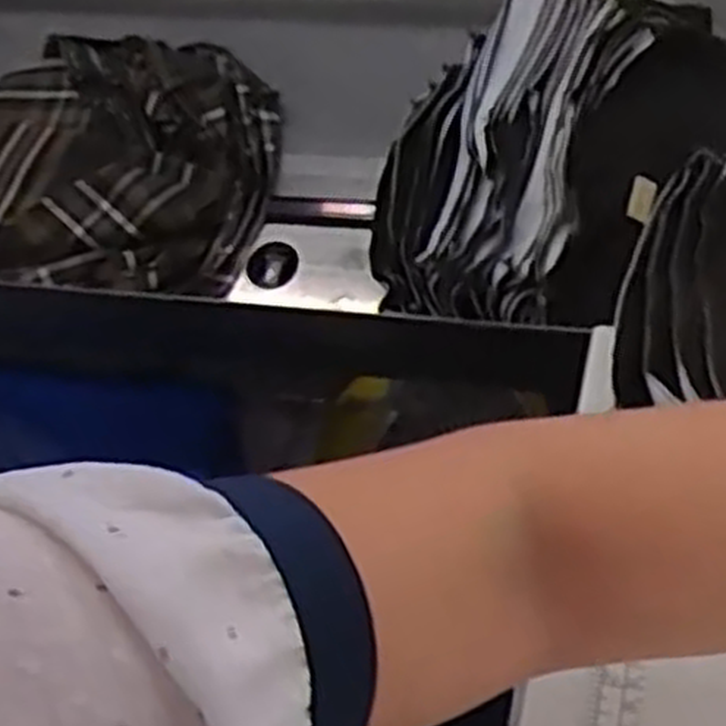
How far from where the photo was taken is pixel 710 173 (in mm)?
581

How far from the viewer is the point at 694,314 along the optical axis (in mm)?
518

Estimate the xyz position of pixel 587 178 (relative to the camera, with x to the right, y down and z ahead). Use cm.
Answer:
(13.4, -11.0, 63.7)

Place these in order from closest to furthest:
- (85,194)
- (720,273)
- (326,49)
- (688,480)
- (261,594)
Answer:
(261,594), (688,480), (720,273), (85,194), (326,49)

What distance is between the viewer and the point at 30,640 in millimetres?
251

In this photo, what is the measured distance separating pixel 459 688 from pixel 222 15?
64.2 cm

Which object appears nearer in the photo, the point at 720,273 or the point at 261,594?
the point at 261,594

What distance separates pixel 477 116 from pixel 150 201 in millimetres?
241

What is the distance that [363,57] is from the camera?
0.86 meters

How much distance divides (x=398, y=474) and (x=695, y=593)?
9.7 centimetres

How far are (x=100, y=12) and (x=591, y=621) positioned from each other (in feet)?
2.36

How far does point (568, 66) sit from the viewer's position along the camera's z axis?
0.66m

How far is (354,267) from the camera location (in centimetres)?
74.0

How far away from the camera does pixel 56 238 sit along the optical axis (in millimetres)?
769

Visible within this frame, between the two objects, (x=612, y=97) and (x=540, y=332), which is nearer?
(x=540, y=332)

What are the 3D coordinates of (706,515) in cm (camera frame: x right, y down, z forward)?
(10.0, 4.5, 30.8)

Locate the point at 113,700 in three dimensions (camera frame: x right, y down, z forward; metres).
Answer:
(-0.060, 0.081, 0.256)

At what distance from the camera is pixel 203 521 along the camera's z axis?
0.949ft

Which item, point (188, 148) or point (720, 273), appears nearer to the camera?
point (720, 273)

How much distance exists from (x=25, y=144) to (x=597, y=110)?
434mm

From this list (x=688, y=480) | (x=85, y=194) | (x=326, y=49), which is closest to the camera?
(x=688, y=480)

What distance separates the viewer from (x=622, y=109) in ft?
2.17

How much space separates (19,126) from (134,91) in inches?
3.87
